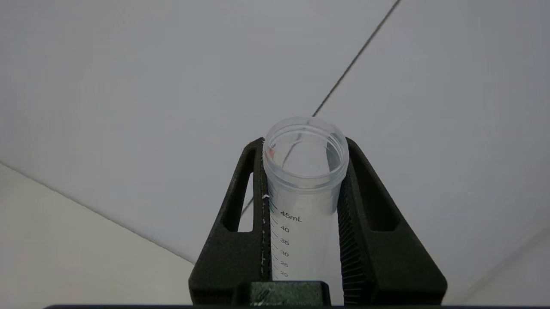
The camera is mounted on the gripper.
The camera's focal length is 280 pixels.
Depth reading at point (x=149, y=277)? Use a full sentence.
Point (x=149, y=277) lies at roughly 15.4 inches from the camera.

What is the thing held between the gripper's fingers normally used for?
It is normally used for holding and measuring liquids.

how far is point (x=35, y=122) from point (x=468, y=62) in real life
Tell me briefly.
Straight-line distance, point (x=468, y=62) to point (x=35, y=122): 22.5 inches.

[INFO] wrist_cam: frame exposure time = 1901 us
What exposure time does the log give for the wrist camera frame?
The log gives an exposure time of 1901 us.

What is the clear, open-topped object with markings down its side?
A plastic graduated tube

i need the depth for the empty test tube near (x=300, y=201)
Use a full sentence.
Seen from the camera, the empty test tube near (x=300, y=201) lies at a depth of 5.5 inches.

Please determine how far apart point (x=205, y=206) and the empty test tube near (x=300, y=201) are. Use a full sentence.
A string stretched from point (x=205, y=206) to the empty test tube near (x=300, y=201) would measure 12.3 inches.

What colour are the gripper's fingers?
Black

